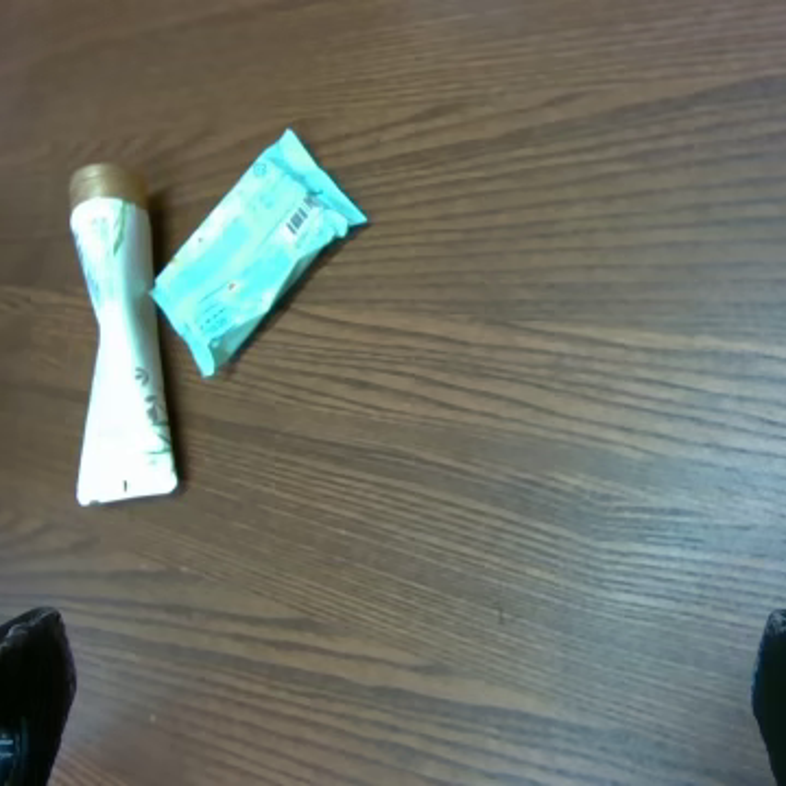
Q1. Relative to where the hand is now, is the glossy green tea packet left or right?
A1. Left.

Q2. What distance along the pointing axis separates the jaws from the glossy green tea packet? Report lengths in millimetres.
A2. About 334 mm.

